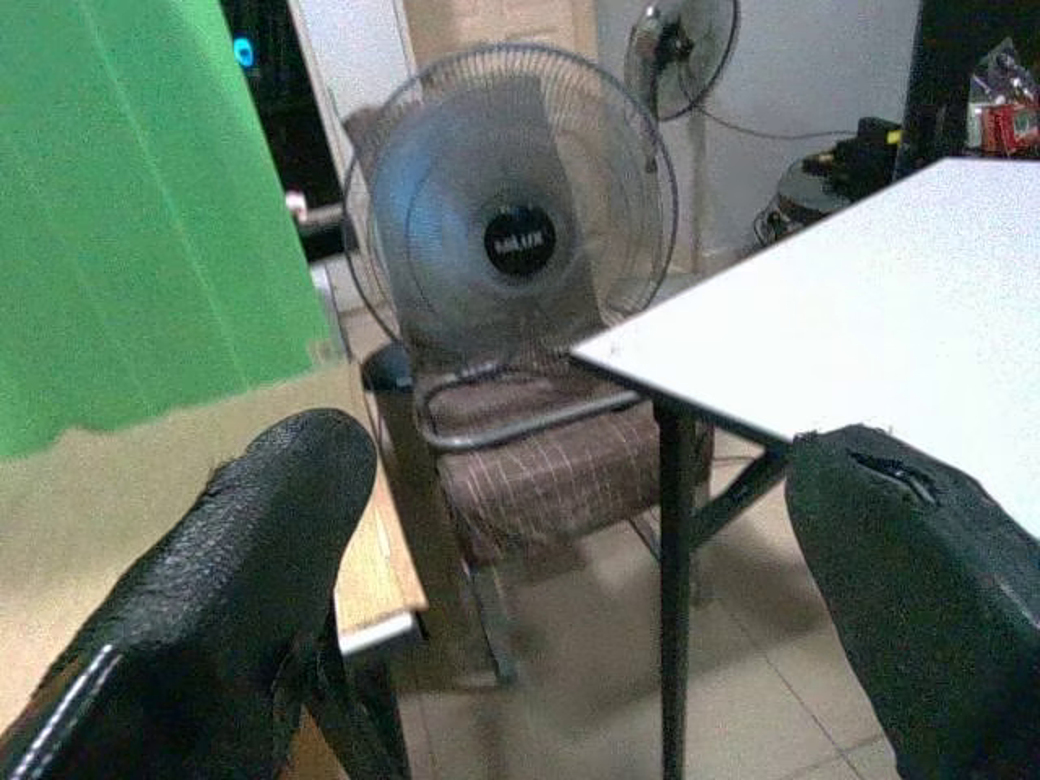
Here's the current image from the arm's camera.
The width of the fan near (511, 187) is 42 centimeters.
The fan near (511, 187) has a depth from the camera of 83 centimeters.
